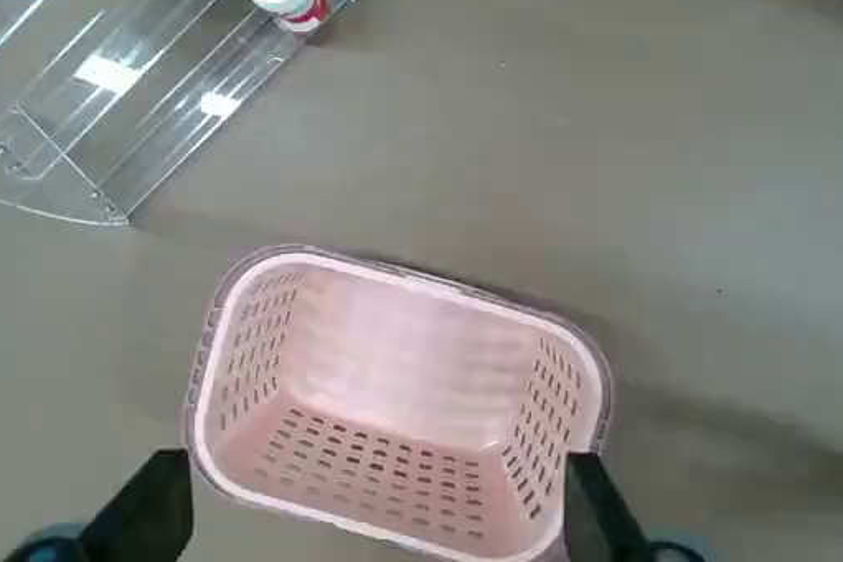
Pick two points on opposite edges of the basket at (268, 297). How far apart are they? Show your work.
True span ≈ 20.2 cm
Opposite edges: (359, 533), (434, 277)
Span in pixels = √((434 - 359)² + (533 - 277)²) = 267 px
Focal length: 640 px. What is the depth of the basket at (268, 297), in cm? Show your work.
Depth = focal length · true span / span in pixels = 640 · 20.2 / 267 = 48.4 cm
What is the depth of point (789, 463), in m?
0.634
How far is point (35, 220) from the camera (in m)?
0.636
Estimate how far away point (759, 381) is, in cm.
62.7
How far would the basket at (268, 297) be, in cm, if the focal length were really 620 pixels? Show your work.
Depth = focal length · true span / span in pixels = 620 · 20.2 / 267 = 46.9 cm
